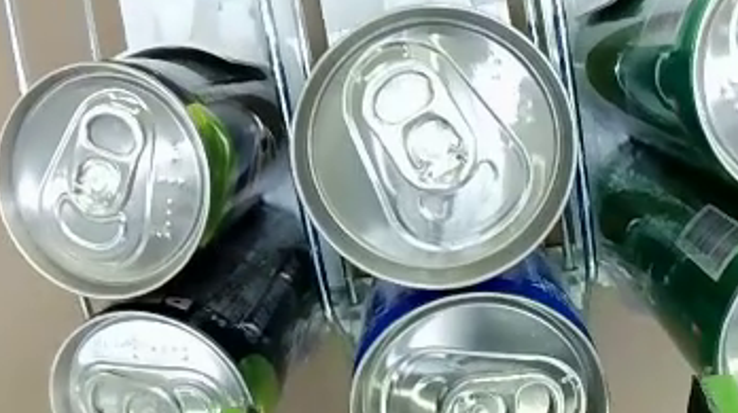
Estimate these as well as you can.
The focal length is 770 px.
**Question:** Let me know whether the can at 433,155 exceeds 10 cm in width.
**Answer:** No

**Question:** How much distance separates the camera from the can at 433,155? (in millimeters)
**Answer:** Approximately 135 mm

